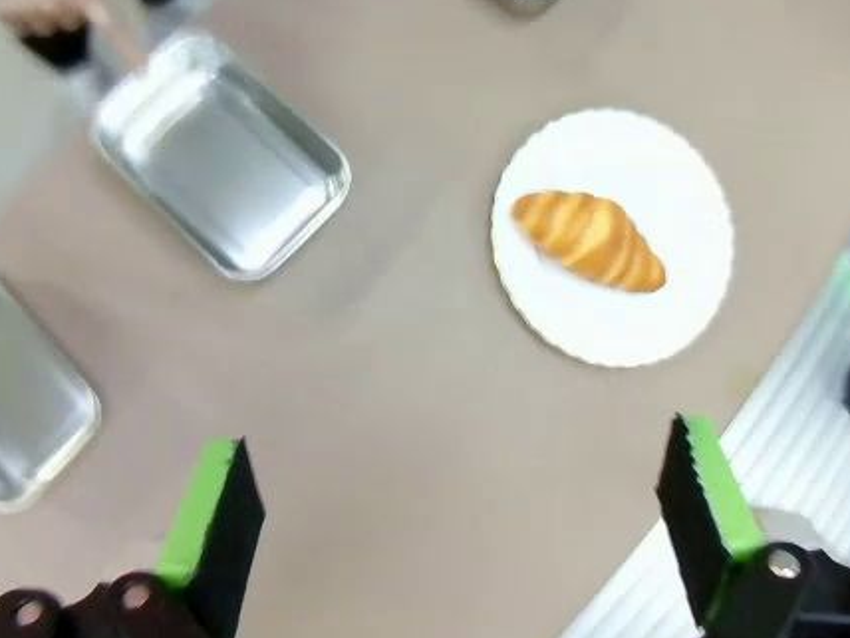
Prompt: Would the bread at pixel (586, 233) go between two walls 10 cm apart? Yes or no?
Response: yes

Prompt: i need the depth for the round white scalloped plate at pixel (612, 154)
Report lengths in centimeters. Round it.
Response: That's 61 cm.

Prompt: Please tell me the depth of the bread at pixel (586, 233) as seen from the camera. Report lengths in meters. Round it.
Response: 0.56 m or so.

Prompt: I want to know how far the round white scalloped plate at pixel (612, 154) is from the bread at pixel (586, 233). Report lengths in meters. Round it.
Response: Around 0.09 m.

